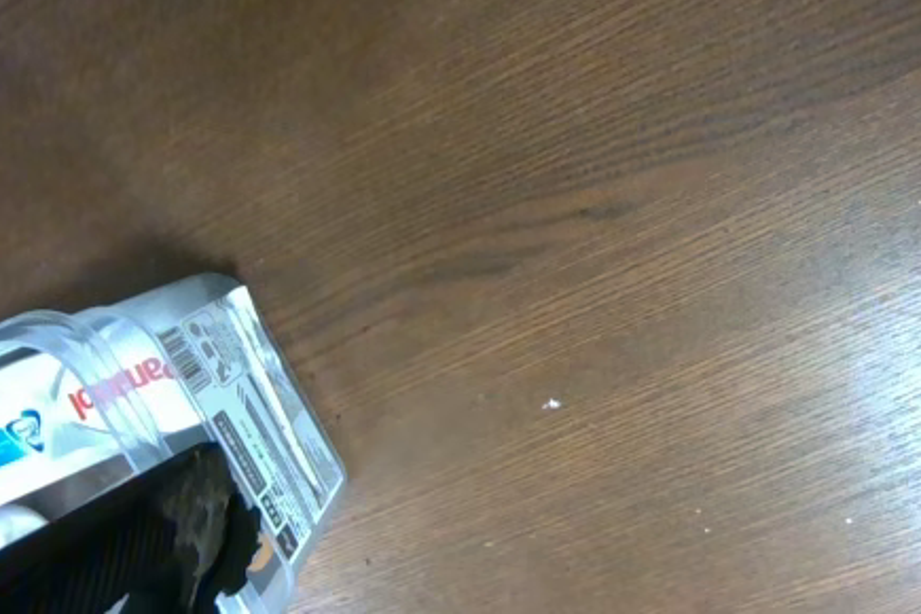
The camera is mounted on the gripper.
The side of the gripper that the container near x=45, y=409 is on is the left.
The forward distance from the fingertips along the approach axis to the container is fourteen centimetres.
